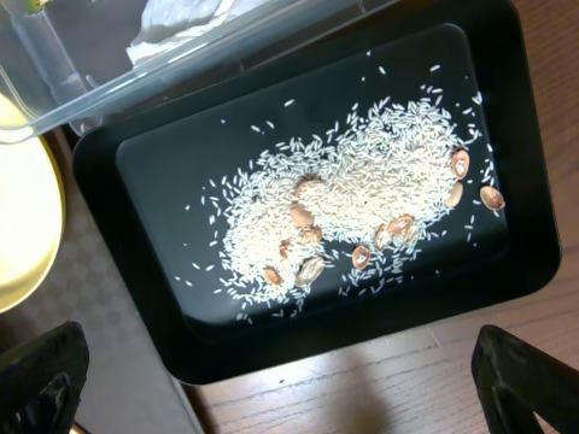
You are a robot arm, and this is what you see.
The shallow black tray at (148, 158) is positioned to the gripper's left.
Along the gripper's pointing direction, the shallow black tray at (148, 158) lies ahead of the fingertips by 19.4 cm.
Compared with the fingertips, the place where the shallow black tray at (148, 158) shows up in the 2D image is higher.
